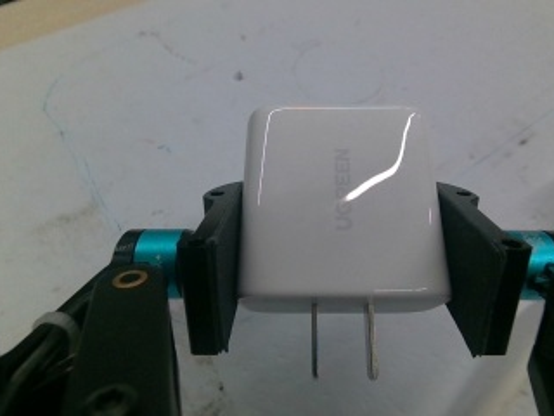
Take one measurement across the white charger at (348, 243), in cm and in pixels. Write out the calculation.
True span ≈ 4.9 cm
Endpoints: (241, 243), (442, 243)
Apparent span = 442 - 241 = 201 px
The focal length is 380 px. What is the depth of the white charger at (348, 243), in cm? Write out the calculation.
Depth = focal length * true span / apparent span = 380 * 4.9 / 201 = 9.3 cm
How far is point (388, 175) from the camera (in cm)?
9.6
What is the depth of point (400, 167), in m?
0.097
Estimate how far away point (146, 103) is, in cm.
19.4
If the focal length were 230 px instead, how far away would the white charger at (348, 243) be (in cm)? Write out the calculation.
Depth = focal length * true span / apparent span = 230 * 4.9 / 201 = 5.6 cm
